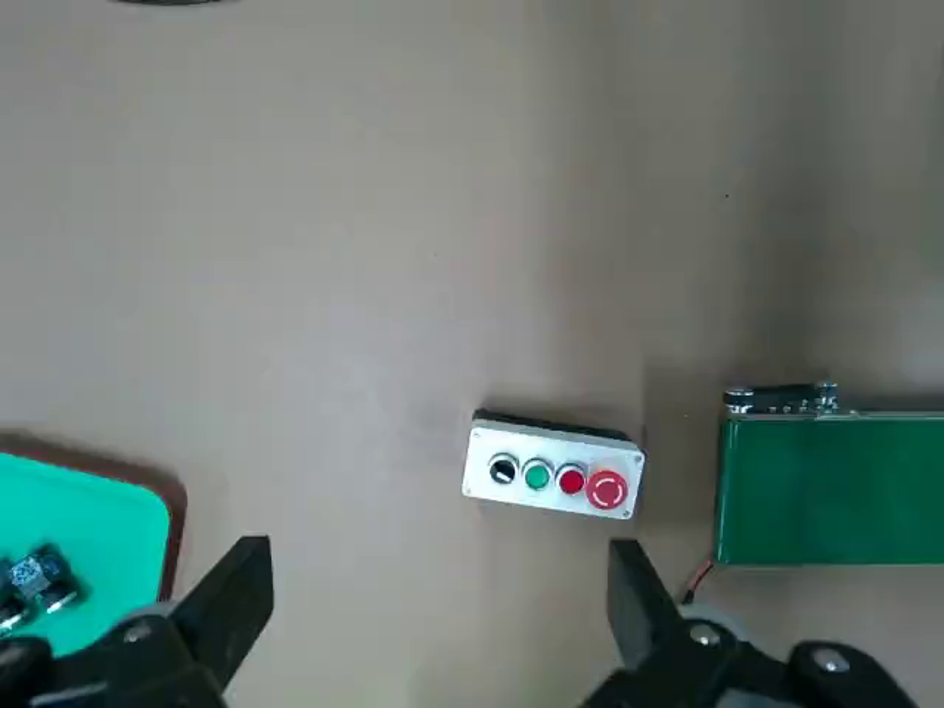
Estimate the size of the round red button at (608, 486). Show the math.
True size ≈ 3.7 cm
Edges: (592, 503), (620, 475)
Apparent size = sqrt((620 - 592)^2 + (503 - 475)^2) = 40 px
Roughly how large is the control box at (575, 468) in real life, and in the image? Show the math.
True size ≈ 16.9 cm
Edges: (468, 452), (640, 479)
Apparent size = sqrt((640 - 468)^2 + (479 - 452)^2) = 174 px
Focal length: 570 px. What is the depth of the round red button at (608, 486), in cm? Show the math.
Depth = focal length * true size / apparent size = 570 * 3.7 / 40 = 52.7 cm
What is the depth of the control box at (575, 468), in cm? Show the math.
Depth = focal length * true size / apparent size = 570 * 16.9 / 174 = 55.4 cm
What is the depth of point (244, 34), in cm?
55.3
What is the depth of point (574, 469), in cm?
54.8
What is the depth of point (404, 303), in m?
0.597
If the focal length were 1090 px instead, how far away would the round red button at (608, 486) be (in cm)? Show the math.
Depth = focal length * true size / apparent size = 1090 * 3.7 / 40 = 100.8 cm
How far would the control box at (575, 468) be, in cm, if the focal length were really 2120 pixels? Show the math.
Depth = focal length * true size / apparent size = 2120 * 16.9 / 174 = 205.9 cm
